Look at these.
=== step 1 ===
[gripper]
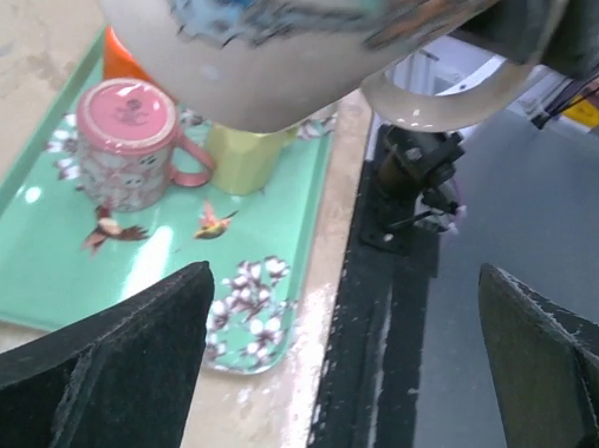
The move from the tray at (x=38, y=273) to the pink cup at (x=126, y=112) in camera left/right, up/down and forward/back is 3.4 inches right, 5.8 inches up and 0.4 inches back.
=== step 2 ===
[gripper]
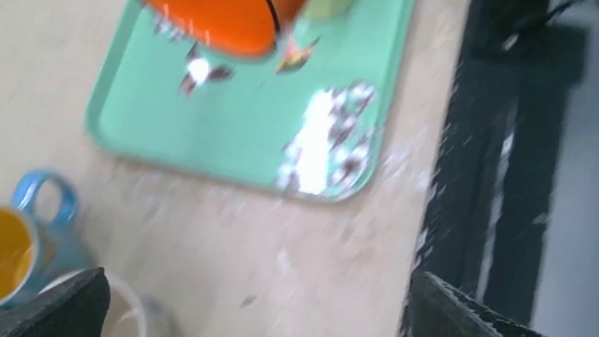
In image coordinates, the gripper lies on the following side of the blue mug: right.
